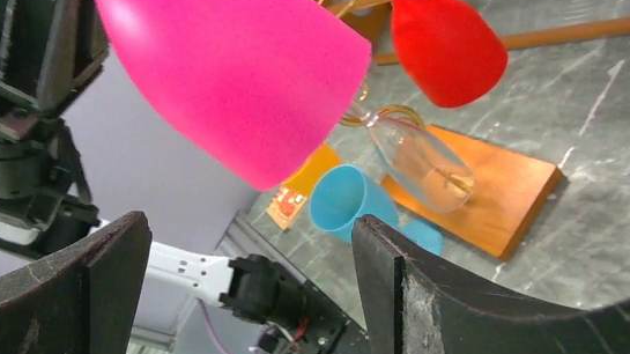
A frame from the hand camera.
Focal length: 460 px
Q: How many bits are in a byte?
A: Eight bits
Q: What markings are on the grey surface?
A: Pale, marble-like streaks
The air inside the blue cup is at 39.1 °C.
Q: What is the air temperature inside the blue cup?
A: The air inside the blue cup is at 39.1 °C.
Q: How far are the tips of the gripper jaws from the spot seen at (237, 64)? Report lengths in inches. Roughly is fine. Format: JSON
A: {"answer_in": 2}
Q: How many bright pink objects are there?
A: One
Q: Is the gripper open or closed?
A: Open
